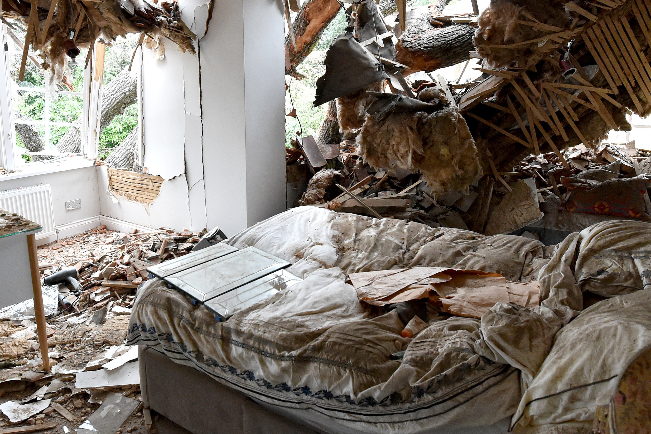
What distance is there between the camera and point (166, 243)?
4.32 m

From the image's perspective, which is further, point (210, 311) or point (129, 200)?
point (129, 200)

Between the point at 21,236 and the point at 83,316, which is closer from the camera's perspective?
the point at 21,236

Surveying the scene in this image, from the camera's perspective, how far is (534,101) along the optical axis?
362 cm

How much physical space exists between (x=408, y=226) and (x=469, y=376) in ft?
5.08

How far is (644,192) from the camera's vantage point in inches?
146

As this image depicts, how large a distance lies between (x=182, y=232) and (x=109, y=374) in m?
2.13

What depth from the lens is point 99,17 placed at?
351cm

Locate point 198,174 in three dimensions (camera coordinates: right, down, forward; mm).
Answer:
(-1239, -416, 4350)

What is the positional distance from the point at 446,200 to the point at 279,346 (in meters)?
2.52

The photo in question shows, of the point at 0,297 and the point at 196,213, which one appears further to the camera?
the point at 196,213

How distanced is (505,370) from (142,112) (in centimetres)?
433

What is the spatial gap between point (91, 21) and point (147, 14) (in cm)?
44

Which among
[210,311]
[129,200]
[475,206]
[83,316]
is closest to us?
[210,311]

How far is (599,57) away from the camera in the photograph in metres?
3.28

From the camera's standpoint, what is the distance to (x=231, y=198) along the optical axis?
409 centimetres

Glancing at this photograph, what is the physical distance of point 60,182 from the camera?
15.9ft

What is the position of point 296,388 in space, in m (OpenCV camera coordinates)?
(-0.11, 0.62, 1.72)

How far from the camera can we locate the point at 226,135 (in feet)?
13.0

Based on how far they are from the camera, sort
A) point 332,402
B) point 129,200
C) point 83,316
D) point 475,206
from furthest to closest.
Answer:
1. point 129,200
2. point 475,206
3. point 83,316
4. point 332,402

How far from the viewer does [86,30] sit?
359cm

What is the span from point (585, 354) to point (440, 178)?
243cm

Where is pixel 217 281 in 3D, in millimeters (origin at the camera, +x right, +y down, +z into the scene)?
(-534, 309, 2249)
